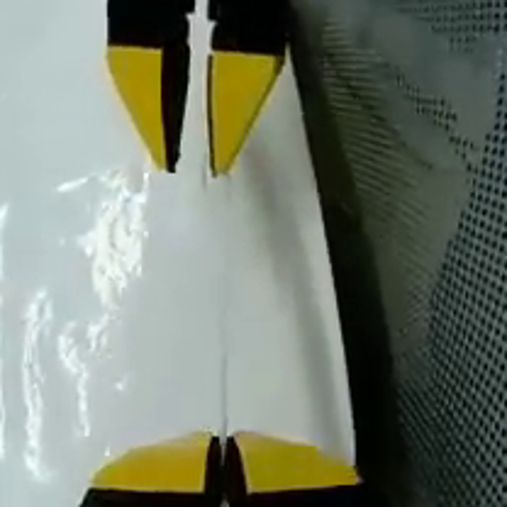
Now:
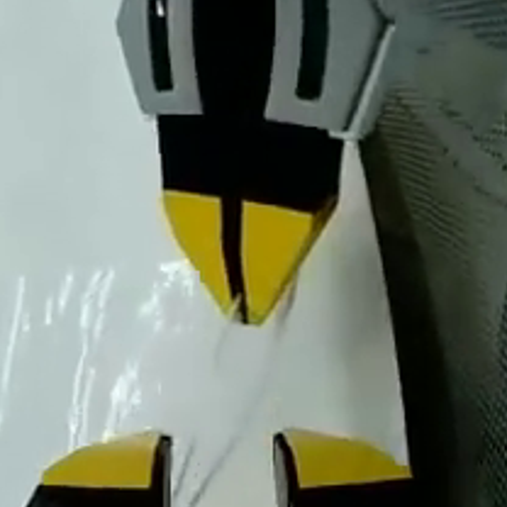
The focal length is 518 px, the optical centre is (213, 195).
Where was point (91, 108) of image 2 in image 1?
[33, 51]
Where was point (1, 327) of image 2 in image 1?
out of view
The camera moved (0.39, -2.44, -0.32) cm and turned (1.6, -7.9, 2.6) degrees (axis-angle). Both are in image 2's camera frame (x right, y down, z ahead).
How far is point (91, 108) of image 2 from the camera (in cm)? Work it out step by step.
Match in image 1: (33, 51)
Lens distortion: too large to triangulate
Depth ≈ 35.4 cm
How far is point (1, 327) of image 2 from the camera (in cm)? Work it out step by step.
Match in image 1: out of view, so can't triangulate
Depth ≈ 27.7 cm
